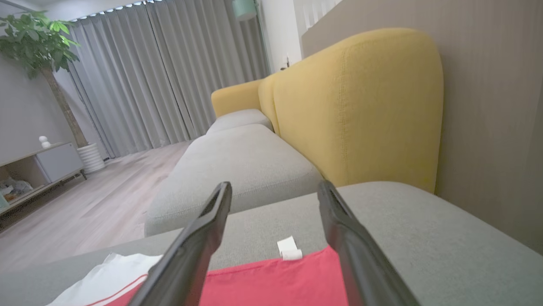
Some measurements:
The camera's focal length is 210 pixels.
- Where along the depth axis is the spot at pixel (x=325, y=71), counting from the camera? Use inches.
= 22.9
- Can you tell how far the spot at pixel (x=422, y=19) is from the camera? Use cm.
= 59.2
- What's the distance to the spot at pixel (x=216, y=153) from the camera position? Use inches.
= 36.6
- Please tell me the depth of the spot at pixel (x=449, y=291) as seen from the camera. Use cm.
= 19.8
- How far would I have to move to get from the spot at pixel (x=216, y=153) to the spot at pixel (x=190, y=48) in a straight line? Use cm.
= 299.5
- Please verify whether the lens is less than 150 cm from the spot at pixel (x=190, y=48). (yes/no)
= No.
